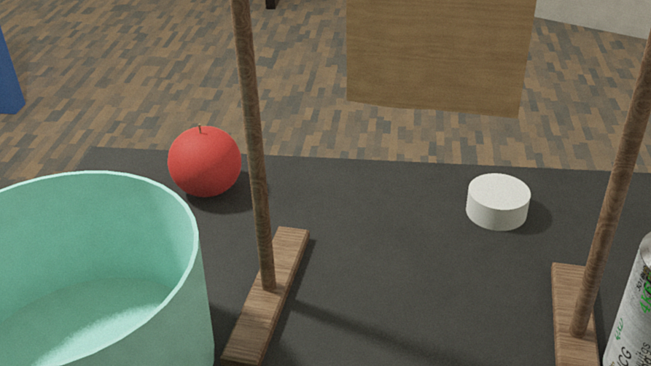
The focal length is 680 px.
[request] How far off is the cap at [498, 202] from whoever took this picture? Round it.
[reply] Roughly 64 cm.
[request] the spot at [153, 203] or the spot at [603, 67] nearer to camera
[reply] The spot at [153, 203].
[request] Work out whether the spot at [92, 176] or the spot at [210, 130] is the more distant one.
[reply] The spot at [210, 130].
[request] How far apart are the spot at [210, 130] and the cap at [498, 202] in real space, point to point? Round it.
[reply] Roughly 29 cm.
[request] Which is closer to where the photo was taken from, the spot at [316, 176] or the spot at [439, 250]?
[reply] The spot at [439, 250].
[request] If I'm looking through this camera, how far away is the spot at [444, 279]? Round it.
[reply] Roughly 59 cm.
